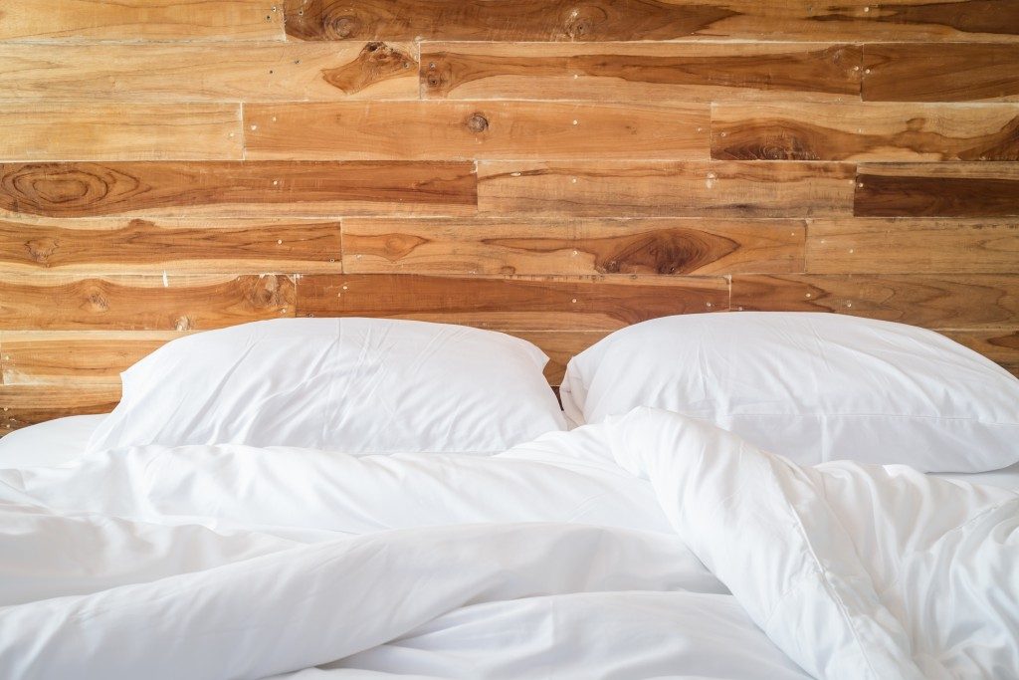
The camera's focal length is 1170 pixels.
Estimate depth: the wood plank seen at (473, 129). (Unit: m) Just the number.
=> 1.94
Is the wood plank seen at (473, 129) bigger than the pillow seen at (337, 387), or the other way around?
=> wood plank
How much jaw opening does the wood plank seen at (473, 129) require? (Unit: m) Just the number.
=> 0.09
